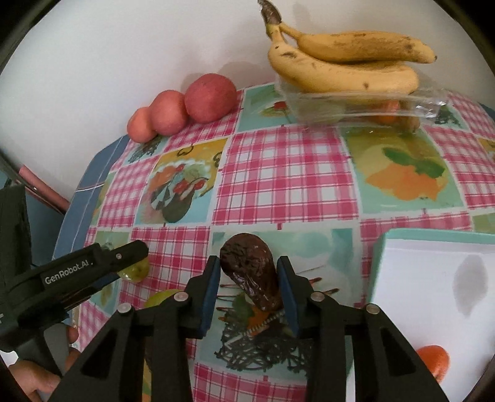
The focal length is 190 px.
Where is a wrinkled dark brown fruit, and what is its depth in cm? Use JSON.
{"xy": [251, 272], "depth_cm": 10.7}
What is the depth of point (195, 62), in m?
0.25
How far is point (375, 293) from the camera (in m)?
0.08
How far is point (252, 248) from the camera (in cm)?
11.5
